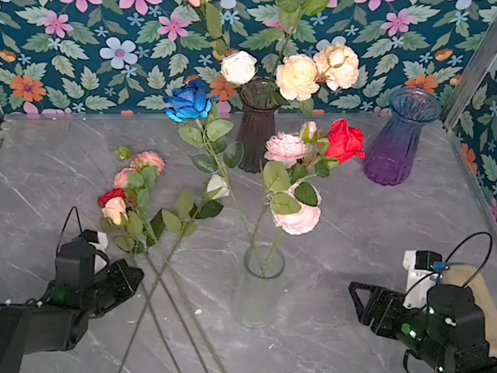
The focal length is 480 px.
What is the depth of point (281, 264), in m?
0.752
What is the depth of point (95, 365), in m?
0.846
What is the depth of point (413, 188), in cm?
108.6
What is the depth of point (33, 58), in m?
1.122
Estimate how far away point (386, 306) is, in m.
0.708
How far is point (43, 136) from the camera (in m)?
1.185
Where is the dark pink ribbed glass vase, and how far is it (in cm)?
(257, 99), 93.0 cm
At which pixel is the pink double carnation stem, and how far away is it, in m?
(294, 203), 0.640 m
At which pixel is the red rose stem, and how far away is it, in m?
(345, 142), 0.595 m
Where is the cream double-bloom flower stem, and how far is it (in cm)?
(299, 76), 77.6 cm
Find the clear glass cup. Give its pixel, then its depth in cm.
(263, 268), 79.2 cm
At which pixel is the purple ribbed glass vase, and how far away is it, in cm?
(390, 158), 110.2 cm
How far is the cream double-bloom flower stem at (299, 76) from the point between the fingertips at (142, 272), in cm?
48.1
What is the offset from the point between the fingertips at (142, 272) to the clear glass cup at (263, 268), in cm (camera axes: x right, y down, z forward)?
21.9, -4.2, -14.6
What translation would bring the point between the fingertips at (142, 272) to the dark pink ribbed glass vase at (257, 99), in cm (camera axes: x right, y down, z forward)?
22.6, -34.1, -0.9
